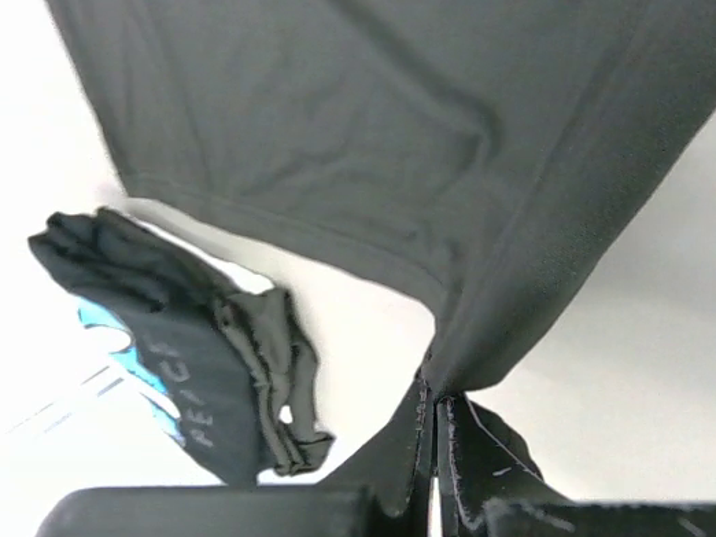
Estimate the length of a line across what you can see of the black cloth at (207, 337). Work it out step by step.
Physical size ≈ 29.2 cm
Opposite edges: (109, 210), (309, 470)
Size in pixels = √((309 − 109)² + (470 − 210)²) = 328 px
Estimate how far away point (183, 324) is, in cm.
36.6
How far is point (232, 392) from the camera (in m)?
0.44
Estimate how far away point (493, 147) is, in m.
0.22
